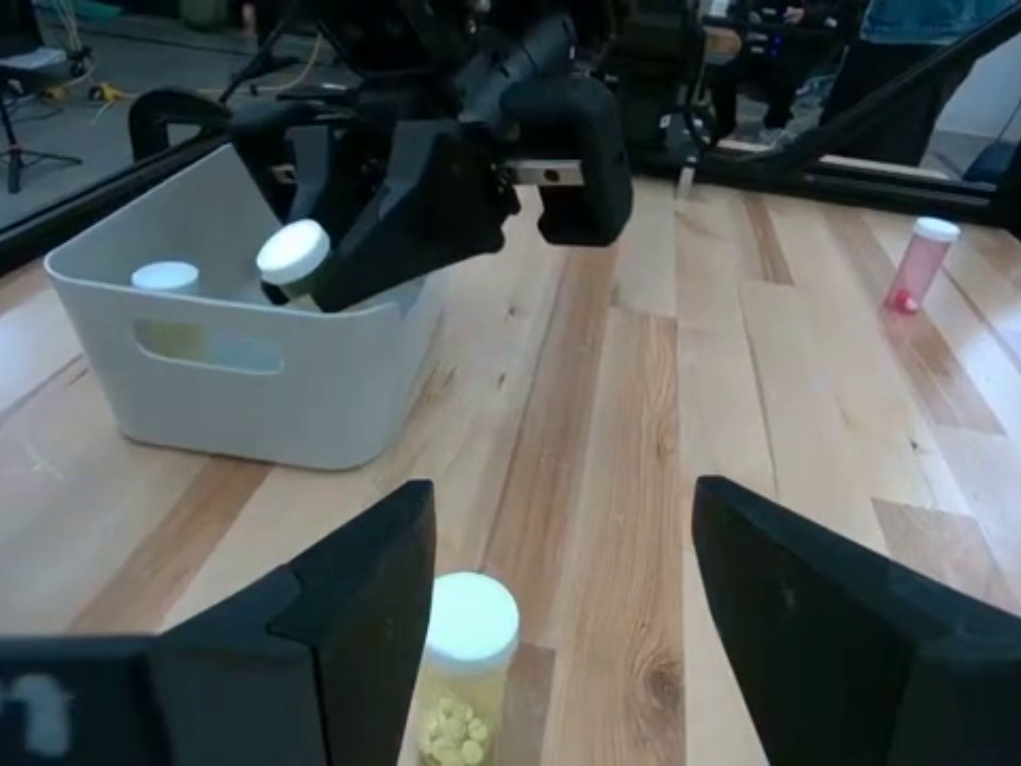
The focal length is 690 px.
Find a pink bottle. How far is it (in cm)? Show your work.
Location: (922, 260)
Edges: (904, 311), (940, 220)
Apparent size = √((940 - 904)² + (311 - 220)²) = 98 px
Real size ≈ 6.6 cm
Distance from the camera = focal length × real size / apparent size = 690 × 6.6 / 98 = 46.5 cm
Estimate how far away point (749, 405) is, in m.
0.380
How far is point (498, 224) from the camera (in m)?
0.282
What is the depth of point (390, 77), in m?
0.284
